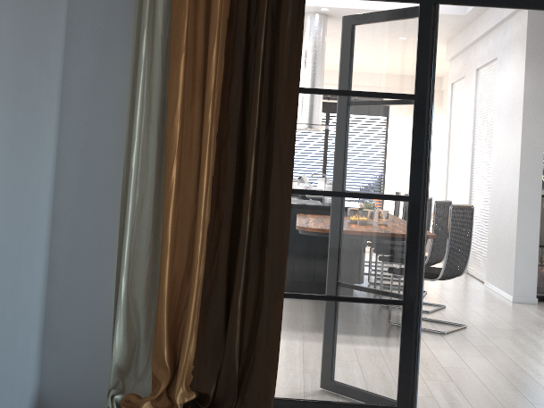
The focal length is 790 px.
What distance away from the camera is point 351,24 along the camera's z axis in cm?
396

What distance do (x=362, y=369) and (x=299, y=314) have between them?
41 centimetres

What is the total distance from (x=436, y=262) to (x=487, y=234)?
2241mm

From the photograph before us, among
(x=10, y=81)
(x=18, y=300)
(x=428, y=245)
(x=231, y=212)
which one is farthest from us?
(x=428, y=245)

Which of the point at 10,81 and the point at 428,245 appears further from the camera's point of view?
the point at 428,245

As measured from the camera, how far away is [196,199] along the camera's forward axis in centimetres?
371

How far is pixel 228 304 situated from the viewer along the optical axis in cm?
373

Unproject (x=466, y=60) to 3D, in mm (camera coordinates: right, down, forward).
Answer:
(2745, -2023, 10983)

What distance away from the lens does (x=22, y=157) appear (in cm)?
335

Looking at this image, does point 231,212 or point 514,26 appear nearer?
point 231,212

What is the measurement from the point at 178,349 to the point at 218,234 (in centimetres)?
57

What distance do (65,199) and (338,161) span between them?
4.41 feet

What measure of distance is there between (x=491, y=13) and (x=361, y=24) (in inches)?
236

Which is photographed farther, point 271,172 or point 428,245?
point 428,245

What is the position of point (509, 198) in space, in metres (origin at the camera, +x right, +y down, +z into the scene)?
(2.54, -0.06, 8.44)

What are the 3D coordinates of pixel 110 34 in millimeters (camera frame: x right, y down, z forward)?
(-779, -817, 3782)

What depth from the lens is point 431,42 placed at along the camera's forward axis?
394 cm

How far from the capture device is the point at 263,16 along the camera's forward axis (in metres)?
3.61

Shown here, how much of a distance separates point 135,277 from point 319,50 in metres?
1.44

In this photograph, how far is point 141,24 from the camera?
3.74 metres

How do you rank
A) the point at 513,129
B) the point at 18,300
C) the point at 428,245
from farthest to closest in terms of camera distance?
the point at 428,245 → the point at 513,129 → the point at 18,300

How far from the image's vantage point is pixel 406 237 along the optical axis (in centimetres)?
398

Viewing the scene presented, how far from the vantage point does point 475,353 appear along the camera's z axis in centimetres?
565
